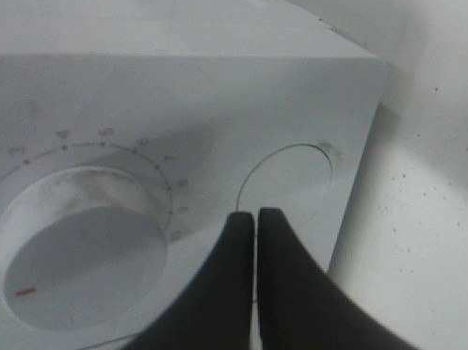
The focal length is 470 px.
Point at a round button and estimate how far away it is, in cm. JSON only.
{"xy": [81, 245], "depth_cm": 10.2}
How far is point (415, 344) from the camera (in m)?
0.166
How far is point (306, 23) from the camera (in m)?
0.164
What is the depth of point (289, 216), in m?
0.154
